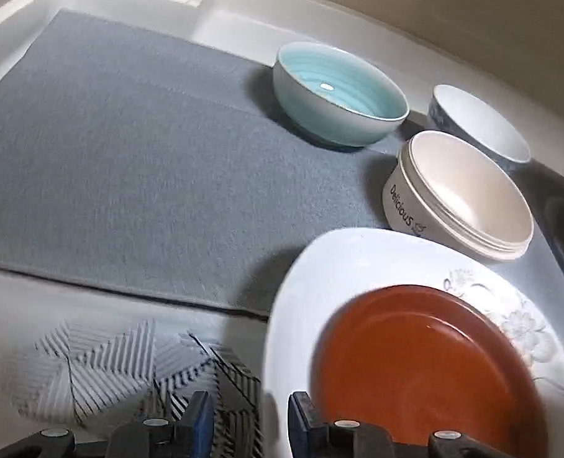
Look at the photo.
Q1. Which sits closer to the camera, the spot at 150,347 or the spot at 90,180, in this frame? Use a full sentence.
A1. Weighing the spot at 150,347 against the spot at 90,180 for camera distance, the nearer is the spot at 150,347.

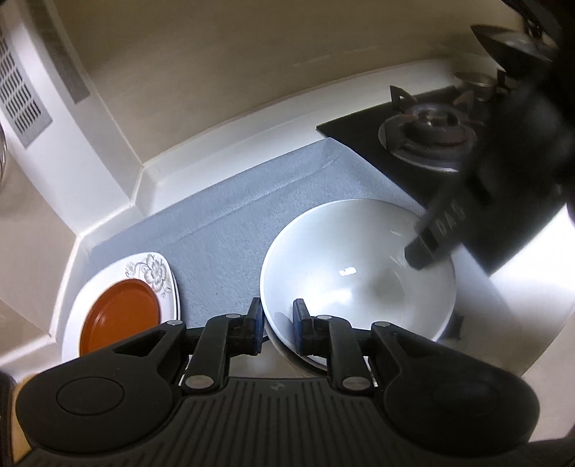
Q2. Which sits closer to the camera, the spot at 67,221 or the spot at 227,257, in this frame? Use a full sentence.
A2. Weighing the spot at 67,221 against the spot at 227,257 for camera distance, the nearer is the spot at 227,257.

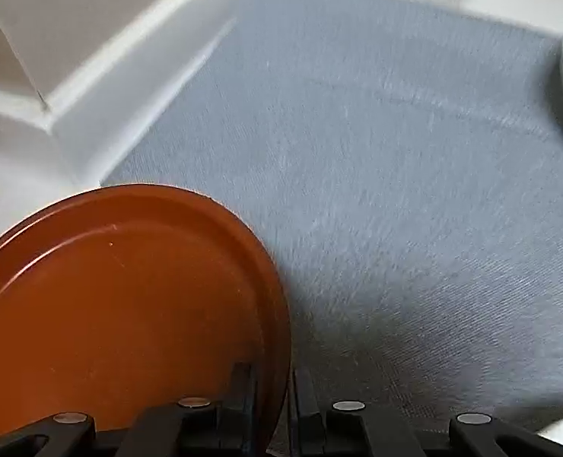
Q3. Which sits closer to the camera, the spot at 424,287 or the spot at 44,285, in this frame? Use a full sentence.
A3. Weighing the spot at 424,287 against the spot at 44,285 for camera distance, the nearer is the spot at 44,285.

